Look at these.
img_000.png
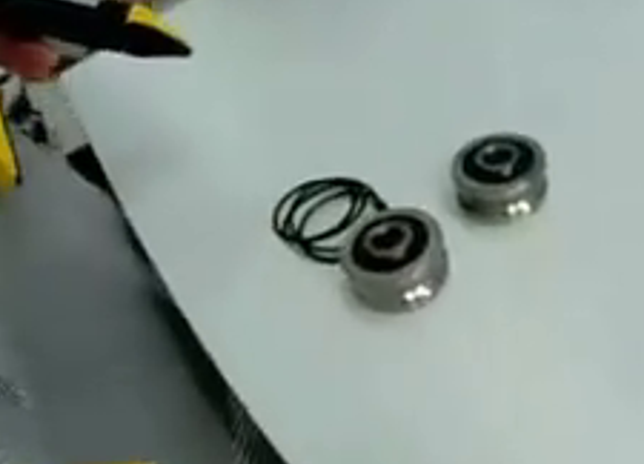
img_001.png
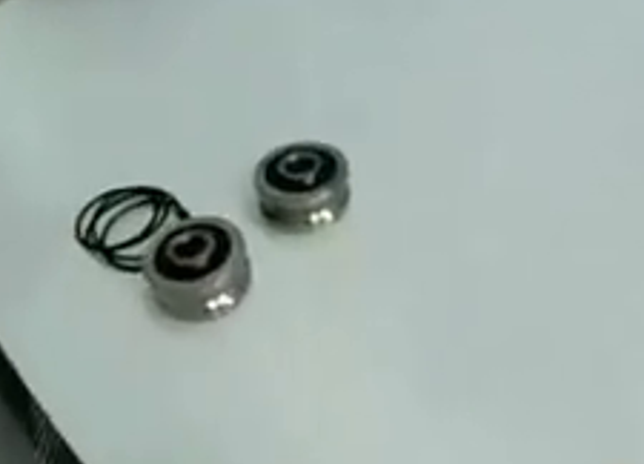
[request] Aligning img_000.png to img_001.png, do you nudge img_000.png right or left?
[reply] Left.
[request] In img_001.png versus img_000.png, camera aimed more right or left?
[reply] Right.
